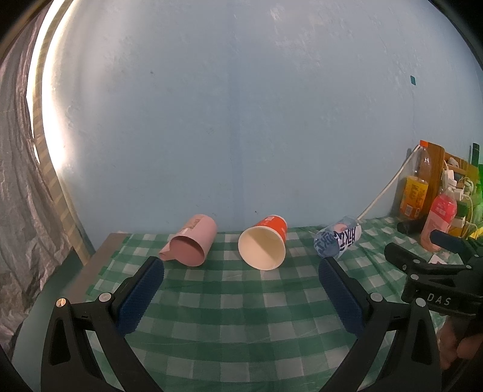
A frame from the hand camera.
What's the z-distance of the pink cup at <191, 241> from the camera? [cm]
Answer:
The depth is 34.5 centimetres.
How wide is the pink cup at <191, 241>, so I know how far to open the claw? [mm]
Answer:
That'd be about 70 millimetres.
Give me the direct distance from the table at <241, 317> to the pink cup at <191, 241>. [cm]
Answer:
The distance is about 17.3 centimetres.
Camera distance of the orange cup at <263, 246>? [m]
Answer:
That's 0.346 metres.
